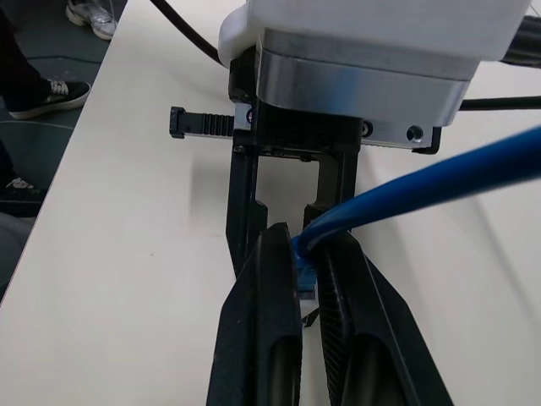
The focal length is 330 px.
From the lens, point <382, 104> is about 7.3 centimeters away.
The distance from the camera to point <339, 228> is 6.9 centimeters.
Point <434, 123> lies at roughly 7.5 centimeters from the camera.
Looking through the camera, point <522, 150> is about 4.2 centimeters away.
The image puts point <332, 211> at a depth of 6.9 centimeters.
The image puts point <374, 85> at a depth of 7.1 centimeters.
